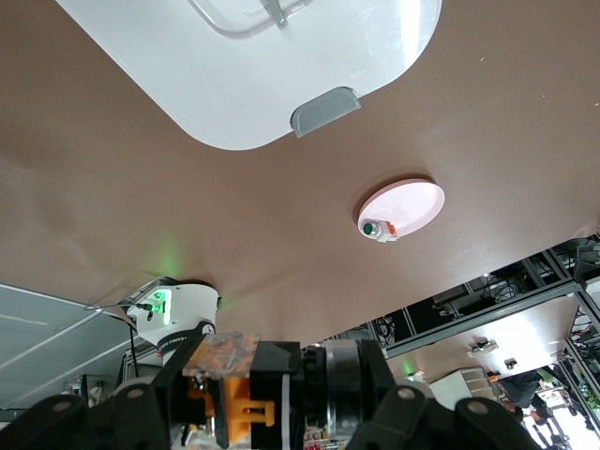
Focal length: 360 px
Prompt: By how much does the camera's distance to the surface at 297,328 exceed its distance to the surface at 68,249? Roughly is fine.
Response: 53 cm, approximately.

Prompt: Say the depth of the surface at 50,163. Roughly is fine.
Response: That's 48 cm.

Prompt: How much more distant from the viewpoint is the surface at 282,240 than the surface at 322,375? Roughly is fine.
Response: By about 62 cm.

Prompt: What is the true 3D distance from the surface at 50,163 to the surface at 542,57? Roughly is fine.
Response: It's about 70 cm.

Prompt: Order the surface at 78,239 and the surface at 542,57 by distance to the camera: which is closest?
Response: That's the surface at 542,57.

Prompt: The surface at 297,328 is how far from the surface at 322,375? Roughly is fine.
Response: Close to 107 cm.

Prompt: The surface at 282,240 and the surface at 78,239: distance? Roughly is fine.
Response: My estimate is 37 cm.

